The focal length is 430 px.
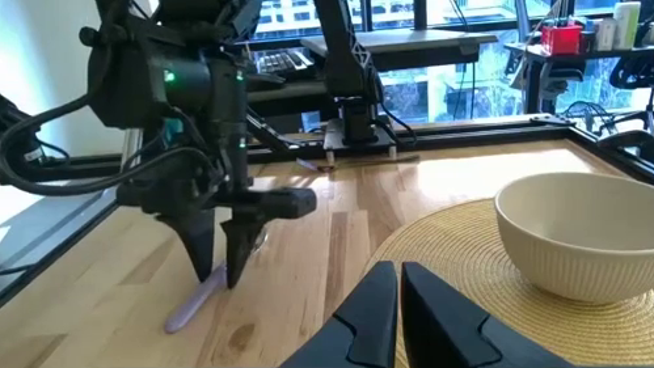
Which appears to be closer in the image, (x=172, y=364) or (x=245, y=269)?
(x=172, y=364)

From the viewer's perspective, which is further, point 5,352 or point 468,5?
point 468,5

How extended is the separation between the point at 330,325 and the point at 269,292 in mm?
341

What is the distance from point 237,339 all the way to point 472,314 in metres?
0.304

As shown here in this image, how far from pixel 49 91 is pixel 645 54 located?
387.2 cm

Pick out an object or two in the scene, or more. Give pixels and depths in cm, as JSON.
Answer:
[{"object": "bowl", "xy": [596, 231], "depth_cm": 37.5}]

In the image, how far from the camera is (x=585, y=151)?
674mm

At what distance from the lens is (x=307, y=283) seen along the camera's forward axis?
1.321ft

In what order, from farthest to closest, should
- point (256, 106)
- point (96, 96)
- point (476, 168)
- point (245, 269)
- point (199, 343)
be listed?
point (256, 106) > point (476, 168) > point (245, 269) > point (199, 343) > point (96, 96)

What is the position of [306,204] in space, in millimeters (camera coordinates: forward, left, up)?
(372, 17, -19)

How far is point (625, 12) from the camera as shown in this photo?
231.7 cm

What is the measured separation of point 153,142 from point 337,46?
395 mm

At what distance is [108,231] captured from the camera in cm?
56.4

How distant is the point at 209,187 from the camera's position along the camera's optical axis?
0.349m

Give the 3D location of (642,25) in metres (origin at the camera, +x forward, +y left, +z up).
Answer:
(2.560, -1.993, 1.004)

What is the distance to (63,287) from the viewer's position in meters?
0.446

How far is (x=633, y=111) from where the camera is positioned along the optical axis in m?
3.269

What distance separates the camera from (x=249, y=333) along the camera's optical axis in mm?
346
